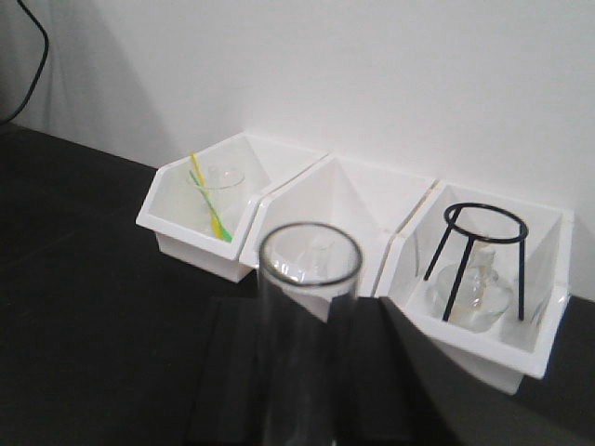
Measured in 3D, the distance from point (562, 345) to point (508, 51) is 329 millimetres.
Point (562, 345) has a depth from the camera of 508 millimetres.
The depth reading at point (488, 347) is 407 millimetres.
